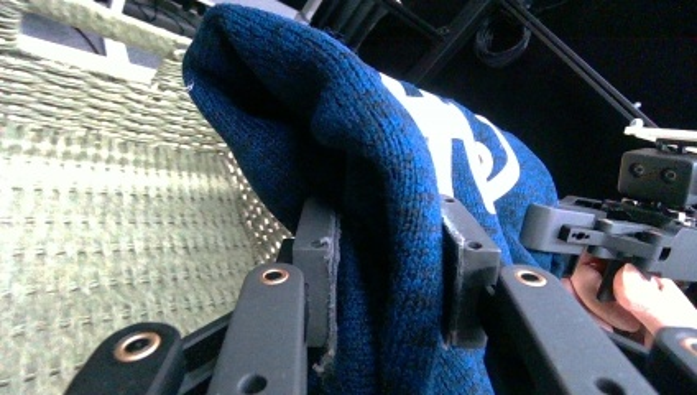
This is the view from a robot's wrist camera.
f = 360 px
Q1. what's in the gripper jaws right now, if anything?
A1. blue knit fabric with white lettering

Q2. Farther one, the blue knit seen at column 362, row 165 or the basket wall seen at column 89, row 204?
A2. the basket wall

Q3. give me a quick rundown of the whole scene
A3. A gripper in the foreground is pinching a blue knit item with white lettering. A pale woven basket fills the left side, and the background is mostly black with some bars and a coiled cable near the top. On the right there's another grey mechanical piece with someone's fingers next to it.

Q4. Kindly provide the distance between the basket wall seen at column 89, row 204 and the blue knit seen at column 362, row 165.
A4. 10.6 inches

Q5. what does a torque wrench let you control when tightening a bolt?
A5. how much torque is applied

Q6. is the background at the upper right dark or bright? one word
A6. Dark

